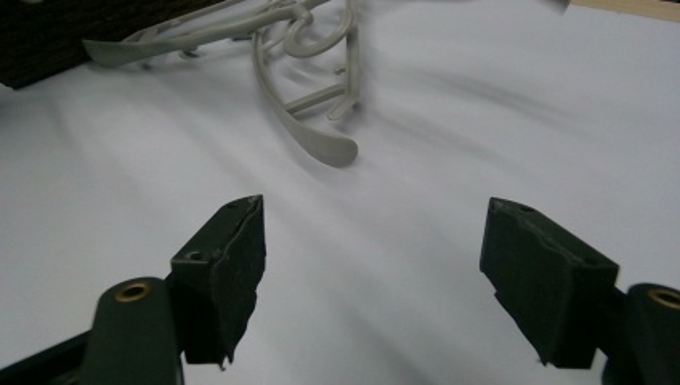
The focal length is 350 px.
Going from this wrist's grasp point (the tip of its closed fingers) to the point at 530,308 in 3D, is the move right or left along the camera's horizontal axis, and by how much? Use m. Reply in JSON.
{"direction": "right", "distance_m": 0.035}

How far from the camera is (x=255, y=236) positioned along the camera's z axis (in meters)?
0.09

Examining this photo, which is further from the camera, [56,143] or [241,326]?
[56,143]

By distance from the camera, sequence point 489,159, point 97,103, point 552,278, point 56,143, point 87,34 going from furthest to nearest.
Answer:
point 87,34, point 97,103, point 56,143, point 489,159, point 552,278

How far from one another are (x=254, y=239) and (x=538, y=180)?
178 mm

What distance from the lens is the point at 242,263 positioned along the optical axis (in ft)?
0.26

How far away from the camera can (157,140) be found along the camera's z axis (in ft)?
0.90

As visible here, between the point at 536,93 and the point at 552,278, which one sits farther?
the point at 536,93

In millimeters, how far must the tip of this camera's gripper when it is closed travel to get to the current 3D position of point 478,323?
85

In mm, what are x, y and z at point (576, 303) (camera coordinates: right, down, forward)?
(47, 22, 68)

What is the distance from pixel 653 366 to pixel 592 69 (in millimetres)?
281

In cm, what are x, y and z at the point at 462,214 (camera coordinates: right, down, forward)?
(6.8, 1.2, 19.3)

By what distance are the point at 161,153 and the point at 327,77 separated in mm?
147

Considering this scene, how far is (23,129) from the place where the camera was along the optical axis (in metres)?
0.31

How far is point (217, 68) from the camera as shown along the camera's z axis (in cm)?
33.7

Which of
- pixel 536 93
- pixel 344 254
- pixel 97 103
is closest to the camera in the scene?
pixel 344 254

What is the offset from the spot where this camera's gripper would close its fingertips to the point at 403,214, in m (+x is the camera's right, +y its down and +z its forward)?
(0.027, 0.006, 0.085)

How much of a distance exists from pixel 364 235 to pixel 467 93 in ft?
0.47

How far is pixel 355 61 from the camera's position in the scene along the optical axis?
10.98 inches

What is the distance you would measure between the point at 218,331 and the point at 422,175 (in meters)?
0.17

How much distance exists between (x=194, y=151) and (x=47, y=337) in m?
0.14

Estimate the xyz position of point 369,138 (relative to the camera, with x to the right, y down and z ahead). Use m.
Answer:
(0.021, -0.037, 0.242)

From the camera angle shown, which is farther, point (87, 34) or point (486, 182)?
point (87, 34)

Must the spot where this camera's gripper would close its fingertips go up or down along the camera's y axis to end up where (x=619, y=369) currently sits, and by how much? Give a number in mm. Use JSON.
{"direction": "down", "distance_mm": 25}

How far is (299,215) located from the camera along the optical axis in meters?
0.21

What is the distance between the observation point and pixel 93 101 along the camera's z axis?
12.87 inches

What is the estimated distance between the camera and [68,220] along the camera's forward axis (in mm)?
229
